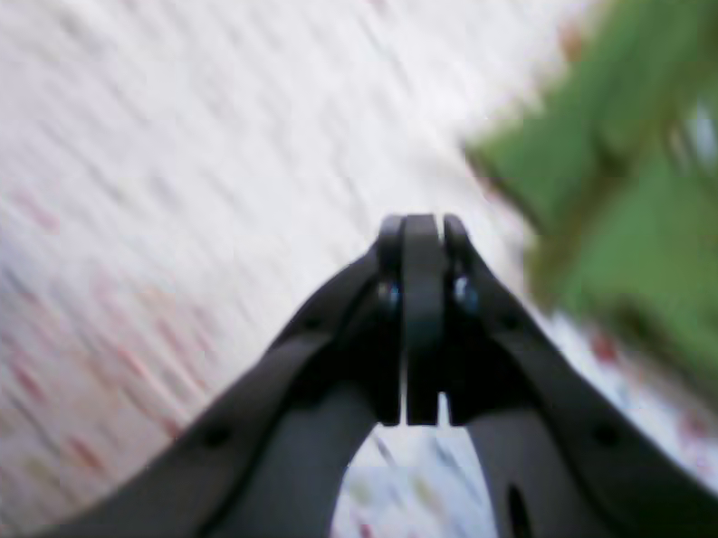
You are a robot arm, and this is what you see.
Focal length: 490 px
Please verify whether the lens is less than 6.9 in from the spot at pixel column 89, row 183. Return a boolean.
false
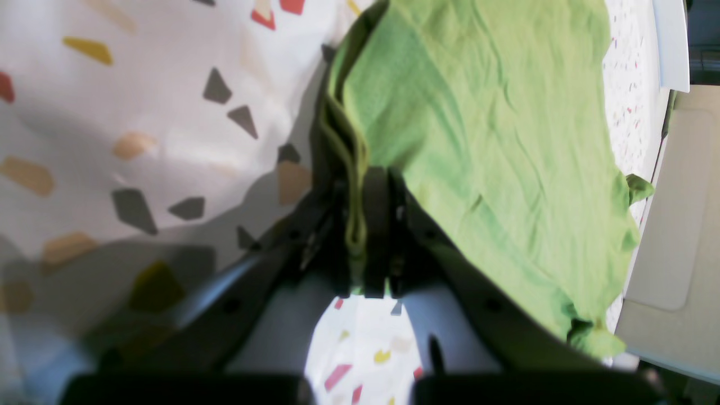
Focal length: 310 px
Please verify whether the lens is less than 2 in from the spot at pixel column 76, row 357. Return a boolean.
false
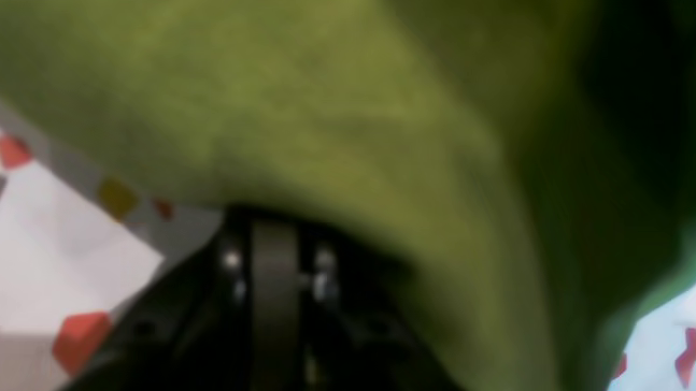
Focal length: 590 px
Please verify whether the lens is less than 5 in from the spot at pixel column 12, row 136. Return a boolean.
true
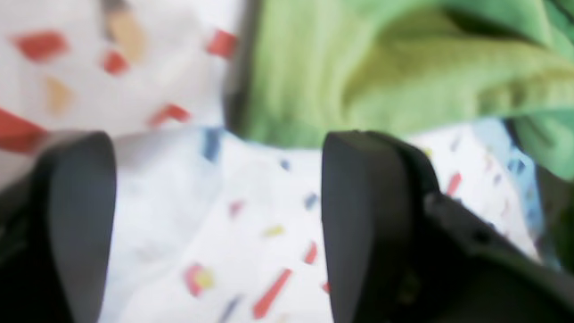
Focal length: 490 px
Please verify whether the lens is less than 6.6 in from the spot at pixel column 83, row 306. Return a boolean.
true
